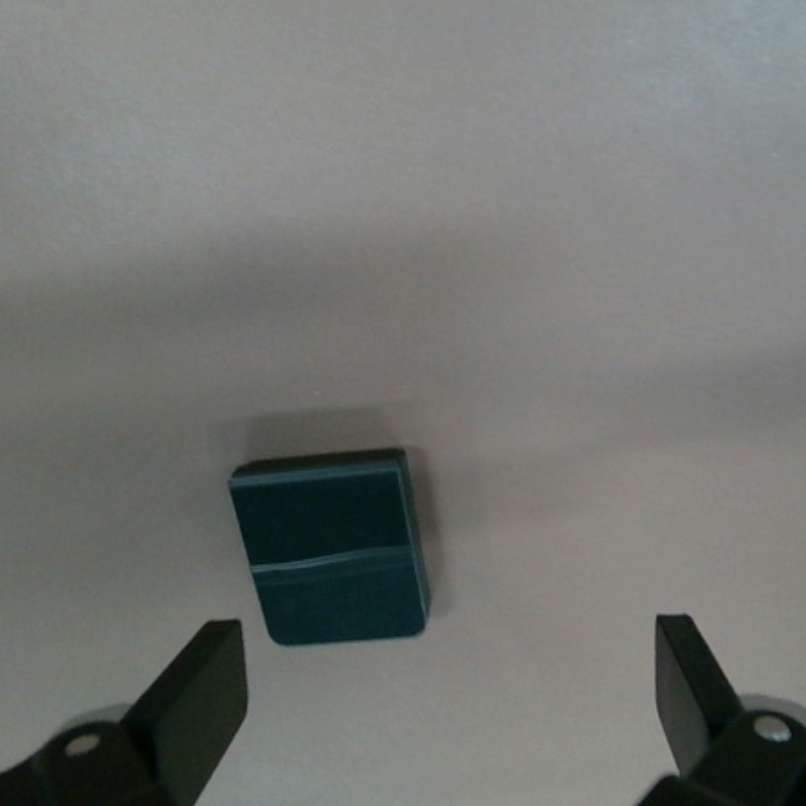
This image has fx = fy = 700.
1. Distance of the phone from the gripper fingertips?
around 0.130 m
